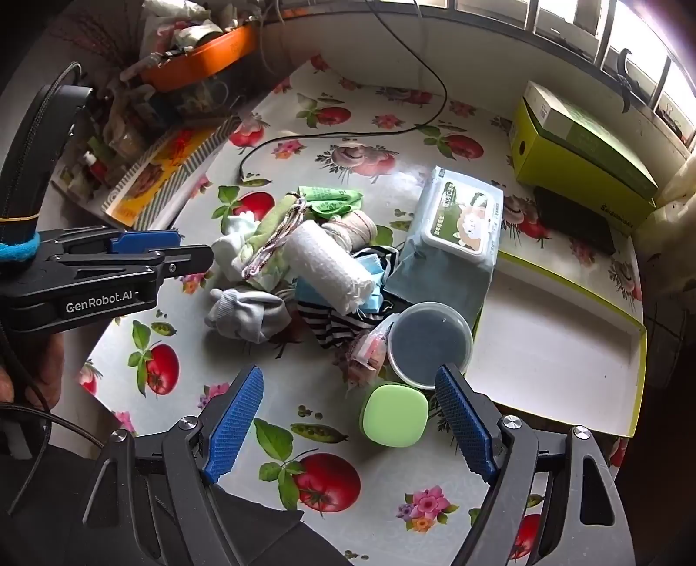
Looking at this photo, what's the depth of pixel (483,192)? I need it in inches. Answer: The depth is 10 in.
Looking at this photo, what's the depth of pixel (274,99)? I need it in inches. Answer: The depth is 16 in.
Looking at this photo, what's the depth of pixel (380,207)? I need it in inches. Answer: The depth is 13 in.
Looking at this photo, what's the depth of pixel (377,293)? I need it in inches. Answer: The depth is 9 in.
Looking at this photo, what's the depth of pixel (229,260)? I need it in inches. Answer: The depth is 11 in.
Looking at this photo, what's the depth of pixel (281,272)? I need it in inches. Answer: The depth is 11 in.
